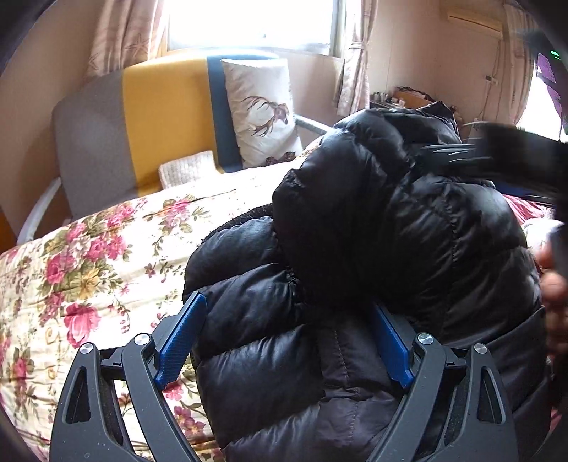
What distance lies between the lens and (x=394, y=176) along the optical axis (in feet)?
0.31

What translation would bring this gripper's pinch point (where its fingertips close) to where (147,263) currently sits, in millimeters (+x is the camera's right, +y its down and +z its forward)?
(-169, -2, 106)

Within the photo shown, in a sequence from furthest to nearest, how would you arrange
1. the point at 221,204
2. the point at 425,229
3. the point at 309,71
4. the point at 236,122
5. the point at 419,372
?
the point at 309,71 → the point at 236,122 → the point at 221,204 → the point at 425,229 → the point at 419,372

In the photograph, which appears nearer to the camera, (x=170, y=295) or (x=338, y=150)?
(x=338, y=150)

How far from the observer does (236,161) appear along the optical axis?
97.6 centimetres

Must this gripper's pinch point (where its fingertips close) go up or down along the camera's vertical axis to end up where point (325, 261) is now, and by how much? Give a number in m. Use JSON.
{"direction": "up", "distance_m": 0.023}

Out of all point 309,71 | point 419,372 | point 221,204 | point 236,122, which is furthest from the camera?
point 309,71

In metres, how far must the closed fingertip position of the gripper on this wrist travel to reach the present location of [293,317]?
0.03

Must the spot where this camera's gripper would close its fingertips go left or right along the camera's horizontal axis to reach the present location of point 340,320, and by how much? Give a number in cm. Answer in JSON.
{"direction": "right", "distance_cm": 2.8}

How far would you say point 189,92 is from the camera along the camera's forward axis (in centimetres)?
71.6

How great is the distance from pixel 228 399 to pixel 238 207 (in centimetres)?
28.3

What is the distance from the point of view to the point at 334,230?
4.00 inches

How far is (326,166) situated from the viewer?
0.330 ft

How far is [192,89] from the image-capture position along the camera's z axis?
716 mm

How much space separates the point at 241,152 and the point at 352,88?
0.97 metres

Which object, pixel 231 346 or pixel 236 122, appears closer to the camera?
pixel 231 346

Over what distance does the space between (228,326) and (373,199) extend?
0.302 feet

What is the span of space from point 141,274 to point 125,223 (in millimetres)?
121

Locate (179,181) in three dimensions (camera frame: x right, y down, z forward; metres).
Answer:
(-0.390, -0.211, 0.742)

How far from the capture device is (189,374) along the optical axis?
5.68 inches

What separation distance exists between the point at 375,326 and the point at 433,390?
0.160 ft

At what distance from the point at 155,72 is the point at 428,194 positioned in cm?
102.8

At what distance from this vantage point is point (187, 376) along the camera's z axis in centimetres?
14.3

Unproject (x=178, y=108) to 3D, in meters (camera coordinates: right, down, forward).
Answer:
(-0.438, -0.536, 0.724)

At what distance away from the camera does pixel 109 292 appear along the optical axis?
0.20 m

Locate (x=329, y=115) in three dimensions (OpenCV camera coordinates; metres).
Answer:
(0.345, -0.909, 1.442)

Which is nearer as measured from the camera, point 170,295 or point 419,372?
point 419,372
